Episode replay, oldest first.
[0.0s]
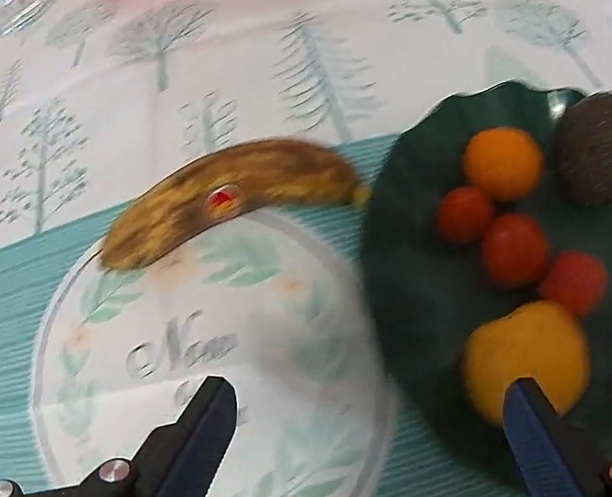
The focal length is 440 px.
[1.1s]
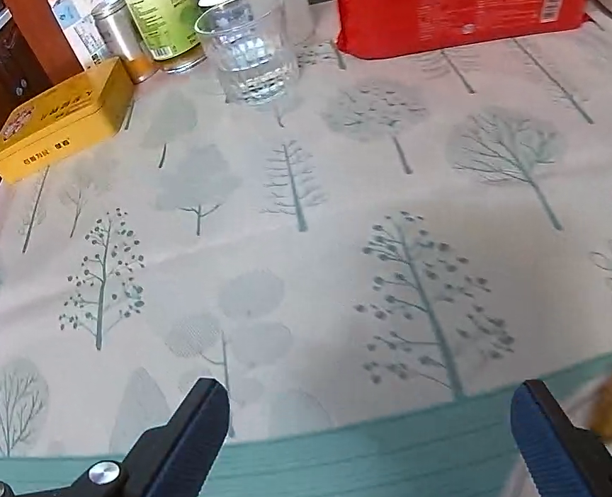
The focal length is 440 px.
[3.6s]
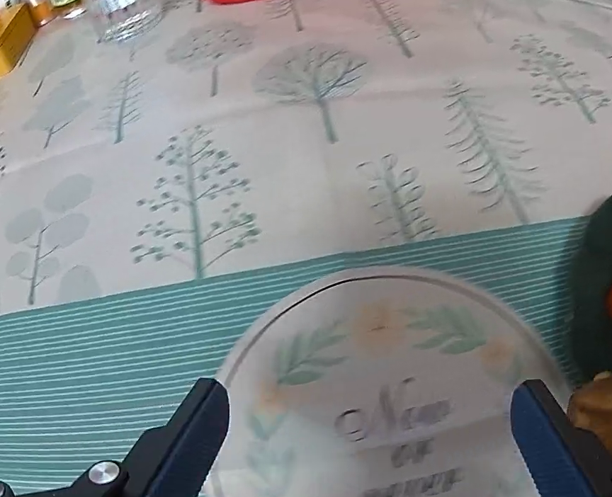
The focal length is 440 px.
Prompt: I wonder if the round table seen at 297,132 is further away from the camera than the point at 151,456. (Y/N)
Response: Y

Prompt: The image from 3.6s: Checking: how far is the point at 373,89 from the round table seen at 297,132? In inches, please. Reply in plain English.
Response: 3 in

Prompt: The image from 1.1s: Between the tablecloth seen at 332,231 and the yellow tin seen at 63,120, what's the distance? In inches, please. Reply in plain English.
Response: About 13 in, straight-line.

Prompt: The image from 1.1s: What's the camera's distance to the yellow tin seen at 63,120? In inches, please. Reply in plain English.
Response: Somewhere near 16 in.

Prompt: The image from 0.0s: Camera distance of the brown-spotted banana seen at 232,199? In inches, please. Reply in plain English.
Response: 9 in.

